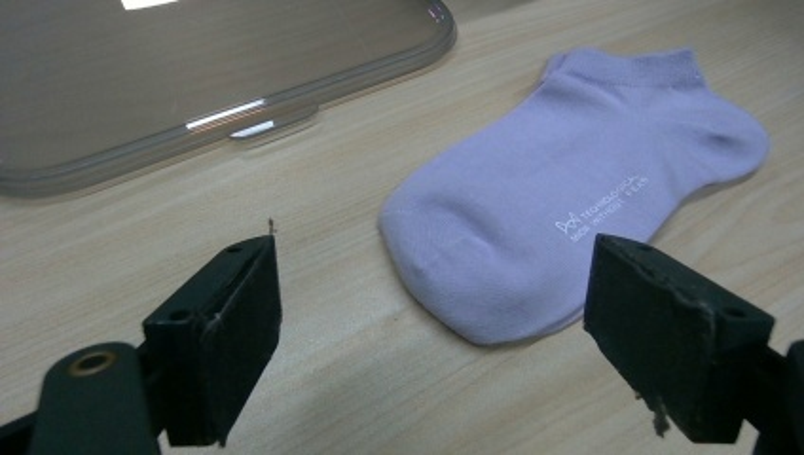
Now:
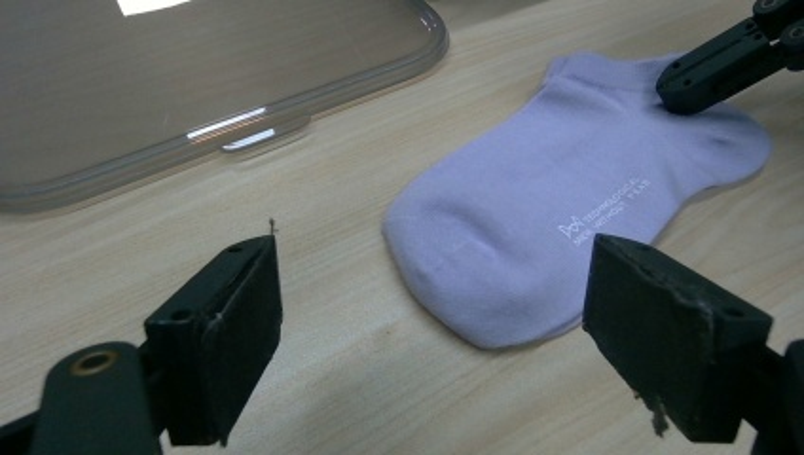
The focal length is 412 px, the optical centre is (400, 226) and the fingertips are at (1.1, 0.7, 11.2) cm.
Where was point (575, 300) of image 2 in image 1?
[571, 296]
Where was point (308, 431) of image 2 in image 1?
[316, 415]
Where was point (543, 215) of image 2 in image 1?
[540, 211]
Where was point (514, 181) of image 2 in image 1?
[512, 176]
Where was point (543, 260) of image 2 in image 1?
[539, 256]
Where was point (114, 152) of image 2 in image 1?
[123, 139]
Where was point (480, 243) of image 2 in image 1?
[476, 239]
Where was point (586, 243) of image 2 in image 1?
[585, 240]
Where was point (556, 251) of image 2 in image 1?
[553, 247]
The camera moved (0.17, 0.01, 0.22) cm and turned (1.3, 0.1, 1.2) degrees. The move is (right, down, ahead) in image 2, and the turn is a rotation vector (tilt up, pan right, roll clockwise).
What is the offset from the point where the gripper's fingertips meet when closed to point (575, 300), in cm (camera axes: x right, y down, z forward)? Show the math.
In image 1: (571, 296)
Lens distortion: small
Without the rotation = (571, 296) rotated by (-1.3, -0.1, -1.2) degrees = (572, 302)
Disparity in x = 572 − 575 = -3 px, too small to triangulate
Depth ≈ 13.9 cm
Right of the camera = (x − centre x) × depth ÷ focal length = (575 − 400) × 13.9 ÷ 412 = 5.9 cm
Down from the camera = (y − centre y) × depth ÷ focal length = (300 − 226) × 13.9 ÷ 412 = 2.5 cm
From the fingertips = (right, down, depth) − fingertips = (5.9, 2.5, 13.9) − (1.1, 0.7, 11.2) = (4.8, 1.8, 2.7) cm
Would the fingertips close on that exact spot? no
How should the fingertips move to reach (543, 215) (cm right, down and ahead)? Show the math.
In image 1: (540, 211)
Lens distortion: small
Without the rotation = (540, 211) rotated by (-1.3, -0.1, -1.2) degrees = (539, 217)
Disparity in x = 539 − 543 = -4 px, too small to triangulate
Depth ≈ 15.7 cm
Right of the camera = (x − centre x) × depth ÷ focal length = (543 − 400) × 15.7 ÷ 412 = 5.4 cm
Down from the camera = (y − centre y) × depth ÷ focal length = (215 − 226) × 15.7 ÷ 412 = -0.4 cm
From the fingertips = (right, down, depth) − fingertips = (5.4, -0.4, 15.7) − (1.1, 0.7, 11.2) = (4.3, -1.1, 4.5) cm
Would the fingertips close on that exact spot? no
